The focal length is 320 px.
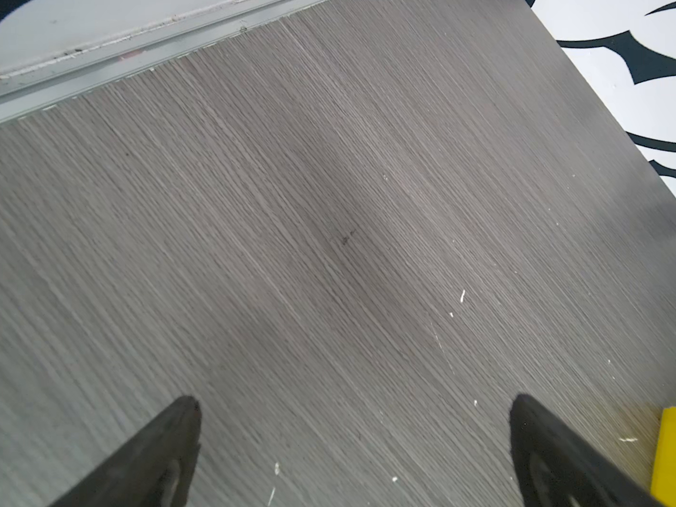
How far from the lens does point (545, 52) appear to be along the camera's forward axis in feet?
1.310

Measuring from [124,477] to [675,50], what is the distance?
0.608 metres

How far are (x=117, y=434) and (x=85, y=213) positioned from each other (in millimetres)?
101

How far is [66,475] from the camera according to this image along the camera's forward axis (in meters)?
0.138

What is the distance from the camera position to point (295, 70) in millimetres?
243

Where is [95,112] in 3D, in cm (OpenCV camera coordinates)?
(-13.8, -7.5, 18.1)

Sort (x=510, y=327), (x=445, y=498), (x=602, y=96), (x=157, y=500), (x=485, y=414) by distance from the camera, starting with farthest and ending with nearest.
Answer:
(x=602, y=96), (x=510, y=327), (x=485, y=414), (x=445, y=498), (x=157, y=500)

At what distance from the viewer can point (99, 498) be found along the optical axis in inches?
2.47

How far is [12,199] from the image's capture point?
157 millimetres

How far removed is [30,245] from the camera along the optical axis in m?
0.155

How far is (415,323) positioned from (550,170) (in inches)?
9.59

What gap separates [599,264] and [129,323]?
397 mm

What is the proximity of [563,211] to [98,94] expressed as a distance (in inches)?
15.58

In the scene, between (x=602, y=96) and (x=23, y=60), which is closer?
(x=23, y=60)

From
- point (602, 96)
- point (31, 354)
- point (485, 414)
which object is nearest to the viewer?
point (31, 354)

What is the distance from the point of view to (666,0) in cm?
35.2

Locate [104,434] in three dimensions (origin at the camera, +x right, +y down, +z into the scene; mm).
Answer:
(-102, 74, 145)

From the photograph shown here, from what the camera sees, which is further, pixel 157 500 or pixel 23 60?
pixel 23 60

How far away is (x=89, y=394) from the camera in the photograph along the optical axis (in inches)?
5.80

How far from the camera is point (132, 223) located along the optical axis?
0.173m

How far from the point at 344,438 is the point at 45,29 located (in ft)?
1.002

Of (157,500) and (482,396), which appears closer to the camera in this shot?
(157,500)

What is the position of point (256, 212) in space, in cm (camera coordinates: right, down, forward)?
(-5.1, -2.4, 20.0)
